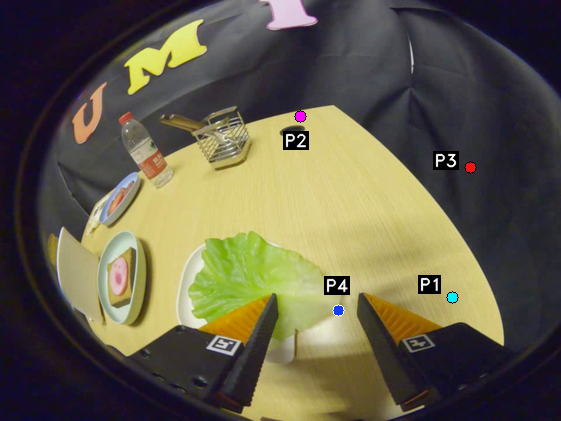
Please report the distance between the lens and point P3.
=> 319 mm
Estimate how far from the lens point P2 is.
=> 437 mm
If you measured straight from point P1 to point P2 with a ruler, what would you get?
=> 518 mm
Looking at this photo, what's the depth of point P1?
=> 92 mm
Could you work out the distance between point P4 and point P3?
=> 587 mm
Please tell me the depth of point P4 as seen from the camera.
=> 128 mm
